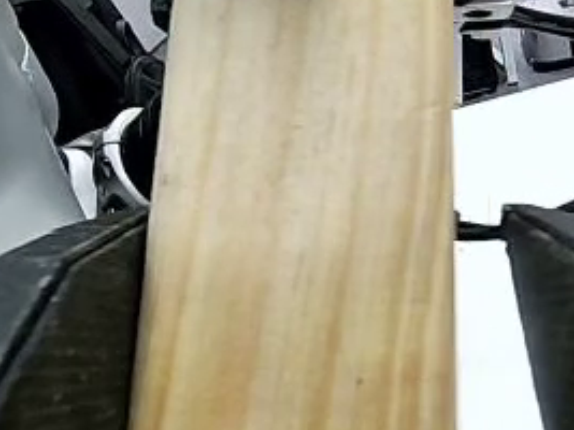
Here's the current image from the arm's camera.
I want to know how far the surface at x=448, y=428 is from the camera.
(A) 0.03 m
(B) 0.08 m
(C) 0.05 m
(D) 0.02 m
(B) 0.08 m
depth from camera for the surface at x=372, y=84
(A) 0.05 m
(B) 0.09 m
(B) 0.09 m
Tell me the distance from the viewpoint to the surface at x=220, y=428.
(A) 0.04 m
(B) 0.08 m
(B) 0.08 m
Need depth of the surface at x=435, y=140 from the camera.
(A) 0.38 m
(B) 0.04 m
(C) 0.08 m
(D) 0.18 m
(C) 0.08 m
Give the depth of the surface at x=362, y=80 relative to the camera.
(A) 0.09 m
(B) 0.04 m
(A) 0.09 m
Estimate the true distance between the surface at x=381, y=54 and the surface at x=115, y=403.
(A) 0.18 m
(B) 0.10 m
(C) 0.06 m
(C) 0.06 m
